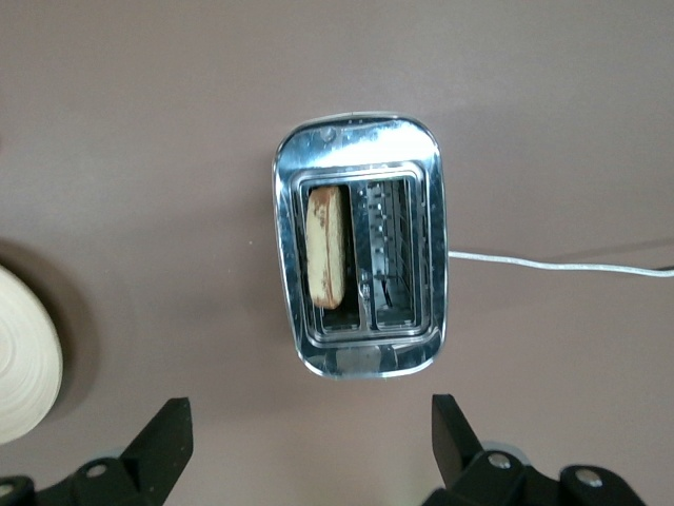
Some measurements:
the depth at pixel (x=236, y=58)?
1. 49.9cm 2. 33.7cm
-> 1. 49.9cm
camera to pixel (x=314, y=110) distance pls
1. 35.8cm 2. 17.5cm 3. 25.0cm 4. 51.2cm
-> 4. 51.2cm
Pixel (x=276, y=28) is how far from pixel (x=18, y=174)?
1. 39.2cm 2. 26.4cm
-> 1. 39.2cm
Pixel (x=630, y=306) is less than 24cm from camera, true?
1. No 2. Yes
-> 1. No
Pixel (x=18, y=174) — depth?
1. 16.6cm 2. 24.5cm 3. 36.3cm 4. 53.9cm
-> 4. 53.9cm
